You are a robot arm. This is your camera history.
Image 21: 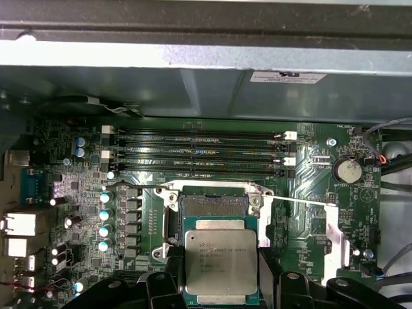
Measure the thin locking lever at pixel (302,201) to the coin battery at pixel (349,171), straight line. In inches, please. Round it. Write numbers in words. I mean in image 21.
Two inches.
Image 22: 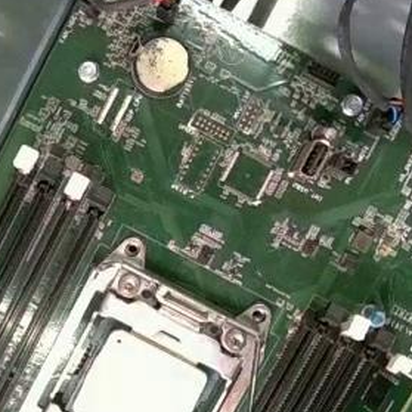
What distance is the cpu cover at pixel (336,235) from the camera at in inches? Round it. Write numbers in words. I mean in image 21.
Seven inches.
